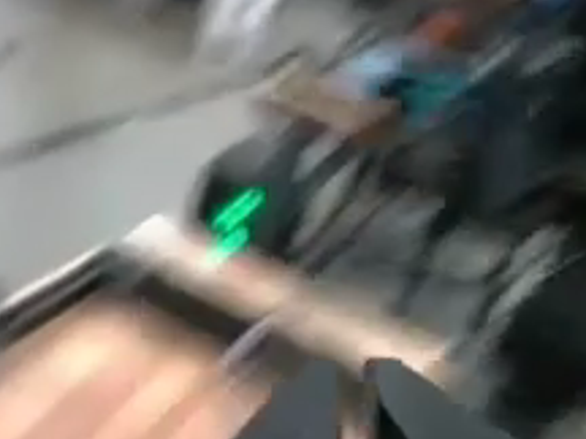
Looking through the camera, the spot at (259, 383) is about 0.70 metres away.
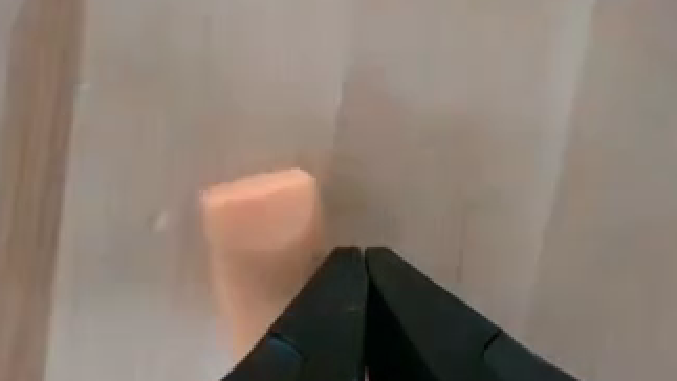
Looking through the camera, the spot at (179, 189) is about 0.11 metres away.
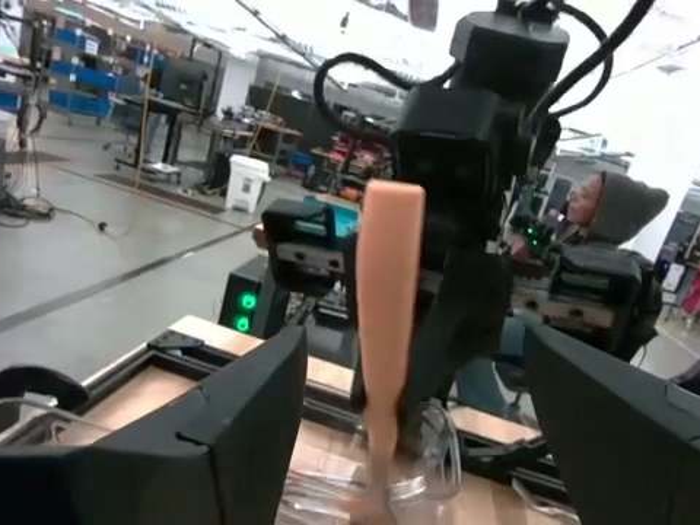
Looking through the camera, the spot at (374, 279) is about 0.16 metres away.
